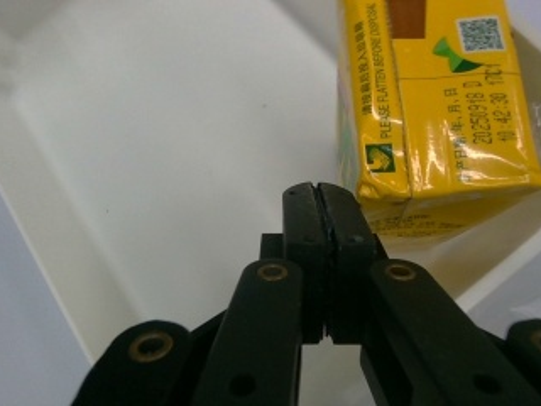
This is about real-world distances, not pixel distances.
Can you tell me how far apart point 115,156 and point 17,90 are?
8.9 centimetres

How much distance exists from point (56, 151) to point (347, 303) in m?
0.22

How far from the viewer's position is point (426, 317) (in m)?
0.06

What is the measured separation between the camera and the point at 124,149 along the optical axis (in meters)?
0.22

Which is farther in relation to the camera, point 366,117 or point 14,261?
point 14,261

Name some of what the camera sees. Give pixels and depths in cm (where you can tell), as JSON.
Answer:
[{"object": "carton", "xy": [443, 109]}, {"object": "tray", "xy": [146, 127], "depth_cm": 22.3}]

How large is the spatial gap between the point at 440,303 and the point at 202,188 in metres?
0.16

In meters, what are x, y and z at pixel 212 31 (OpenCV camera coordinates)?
(-0.036, -0.106, 0.229)

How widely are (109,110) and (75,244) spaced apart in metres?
0.08

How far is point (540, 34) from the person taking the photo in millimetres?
108

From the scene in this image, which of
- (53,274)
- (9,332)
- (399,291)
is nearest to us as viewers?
(399,291)

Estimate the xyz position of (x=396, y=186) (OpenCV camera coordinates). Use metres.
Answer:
(0.033, -0.004, 0.093)

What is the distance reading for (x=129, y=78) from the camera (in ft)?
0.77

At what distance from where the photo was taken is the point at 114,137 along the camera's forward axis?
226mm

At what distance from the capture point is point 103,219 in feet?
0.70

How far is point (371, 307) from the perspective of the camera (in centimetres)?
7.3

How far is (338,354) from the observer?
16.9 cm

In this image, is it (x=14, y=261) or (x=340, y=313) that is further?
(x=14, y=261)
